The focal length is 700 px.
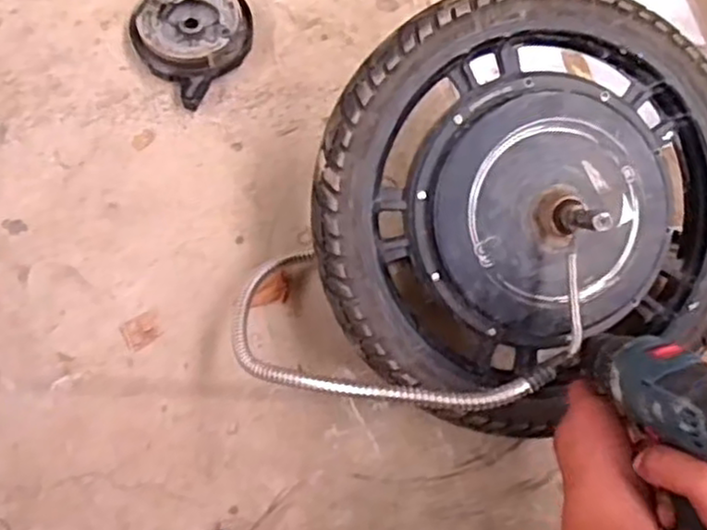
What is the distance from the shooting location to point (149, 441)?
0.648 m

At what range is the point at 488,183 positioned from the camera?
1.841 ft

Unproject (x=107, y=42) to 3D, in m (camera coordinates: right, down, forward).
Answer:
(-0.274, -0.251, 0.787)

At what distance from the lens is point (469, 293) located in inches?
22.49

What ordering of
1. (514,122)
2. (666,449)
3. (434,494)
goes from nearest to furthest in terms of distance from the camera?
(666,449) → (514,122) → (434,494)

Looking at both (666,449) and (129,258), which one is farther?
(129,258)

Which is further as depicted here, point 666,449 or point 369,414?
point 369,414

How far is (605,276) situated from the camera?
584mm

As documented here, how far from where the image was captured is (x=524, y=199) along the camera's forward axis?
22.50 inches

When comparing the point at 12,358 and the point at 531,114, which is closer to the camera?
the point at 531,114

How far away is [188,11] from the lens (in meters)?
0.771

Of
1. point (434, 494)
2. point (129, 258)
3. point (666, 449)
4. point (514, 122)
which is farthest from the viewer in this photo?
point (129, 258)

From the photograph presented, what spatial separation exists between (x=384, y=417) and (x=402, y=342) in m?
0.106

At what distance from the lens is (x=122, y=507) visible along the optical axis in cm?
63.0

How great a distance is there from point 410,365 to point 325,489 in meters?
0.143

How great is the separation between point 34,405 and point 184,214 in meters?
0.219

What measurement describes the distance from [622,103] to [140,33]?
492mm

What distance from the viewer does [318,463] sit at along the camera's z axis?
0.640 metres

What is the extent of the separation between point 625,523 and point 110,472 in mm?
436

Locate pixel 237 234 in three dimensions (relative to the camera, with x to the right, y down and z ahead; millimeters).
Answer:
(-114, -32, 707)

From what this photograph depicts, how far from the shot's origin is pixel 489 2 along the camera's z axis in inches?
21.63

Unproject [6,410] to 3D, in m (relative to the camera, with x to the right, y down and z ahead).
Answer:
(-0.307, 0.127, 0.653)

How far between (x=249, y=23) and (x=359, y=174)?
318 millimetres
